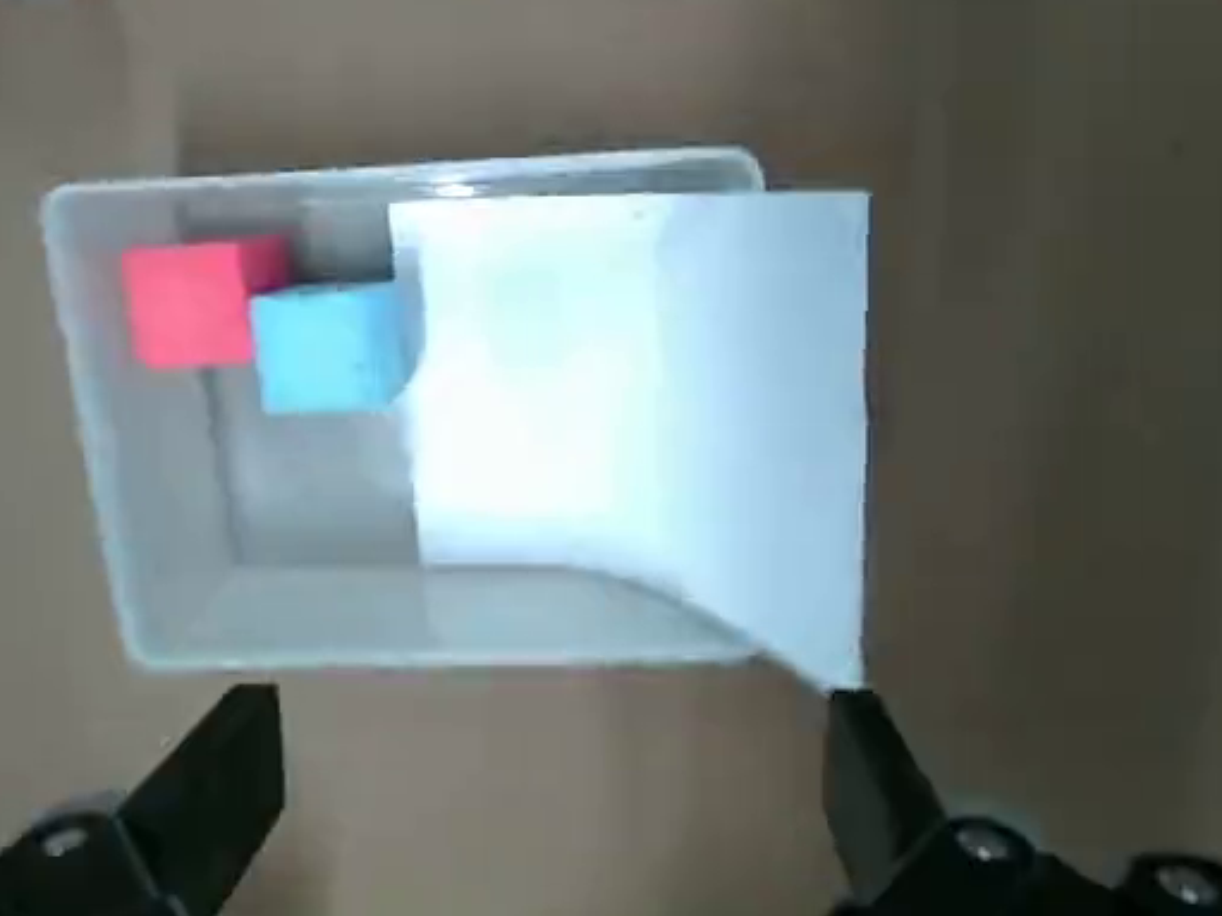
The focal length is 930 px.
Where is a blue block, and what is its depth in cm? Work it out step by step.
Pixel: (333, 343)
Edges: (256, 353), (401, 345)
Size in pixels = √((401 − 256)² + (353 − 345)²) = 145 px
True size ≈ 7.1 cm
Distance = focal length × true size ÷ size in pixels = 930 × 7.1 ÷ 145 = 45.5 cm
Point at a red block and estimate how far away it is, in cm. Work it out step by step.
Pixel: (202, 297)
Edges: (202, 243), (213, 367)
Size in pixels = √((213 − 202)² + (367 − 243)²) = 124 px
True size ≈ 6.1 cm
Distance = focal length × true size ÷ size in pixels = 930 × 6.1 ÷ 124 = 45.8 cm
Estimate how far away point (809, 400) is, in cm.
37.6
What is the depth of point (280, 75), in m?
0.484
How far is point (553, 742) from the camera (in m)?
0.572
